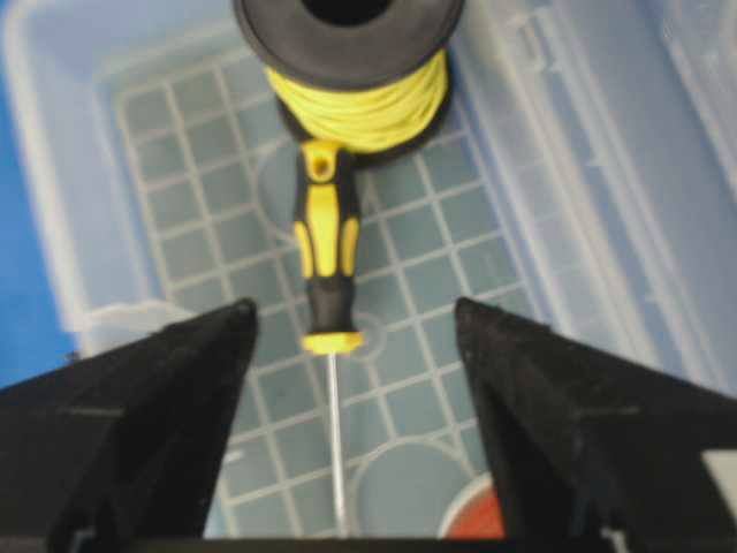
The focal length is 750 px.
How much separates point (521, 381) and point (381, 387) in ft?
0.717

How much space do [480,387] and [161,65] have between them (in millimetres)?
291

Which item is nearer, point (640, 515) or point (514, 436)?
point (640, 515)

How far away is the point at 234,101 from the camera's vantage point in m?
0.364

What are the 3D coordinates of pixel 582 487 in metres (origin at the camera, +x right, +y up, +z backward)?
(0.027, -0.024, -0.091)

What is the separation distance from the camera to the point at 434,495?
32.2 centimetres

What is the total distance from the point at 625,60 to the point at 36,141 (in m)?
0.251

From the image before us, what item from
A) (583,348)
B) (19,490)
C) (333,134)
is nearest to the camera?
(19,490)

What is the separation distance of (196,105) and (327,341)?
0.465ft

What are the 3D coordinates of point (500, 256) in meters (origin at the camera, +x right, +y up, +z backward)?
(0.060, 0.014, -0.330)

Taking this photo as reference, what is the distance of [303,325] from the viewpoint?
339 mm

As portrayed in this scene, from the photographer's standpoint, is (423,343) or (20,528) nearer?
(20,528)

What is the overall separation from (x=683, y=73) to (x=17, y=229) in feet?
1.064

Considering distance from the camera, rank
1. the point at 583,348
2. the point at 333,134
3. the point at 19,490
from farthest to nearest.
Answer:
the point at 333,134 → the point at 583,348 → the point at 19,490

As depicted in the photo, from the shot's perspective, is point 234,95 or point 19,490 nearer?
point 19,490

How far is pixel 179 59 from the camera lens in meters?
0.368

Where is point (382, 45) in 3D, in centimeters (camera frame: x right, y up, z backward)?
(0.7, 8.3, -25.6)

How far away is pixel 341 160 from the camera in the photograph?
0.319m

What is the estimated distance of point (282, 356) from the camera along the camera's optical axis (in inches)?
13.34

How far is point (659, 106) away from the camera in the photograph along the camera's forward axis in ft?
1.085

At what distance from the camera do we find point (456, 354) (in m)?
0.327

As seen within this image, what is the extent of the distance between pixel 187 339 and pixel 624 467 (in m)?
0.070

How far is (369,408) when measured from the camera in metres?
0.330
